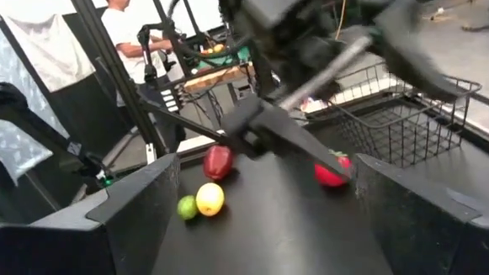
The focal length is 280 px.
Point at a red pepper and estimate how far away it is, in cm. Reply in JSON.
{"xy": [220, 156], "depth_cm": 67.6}
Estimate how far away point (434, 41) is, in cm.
319.0
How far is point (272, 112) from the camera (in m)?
0.21
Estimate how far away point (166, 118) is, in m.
0.75
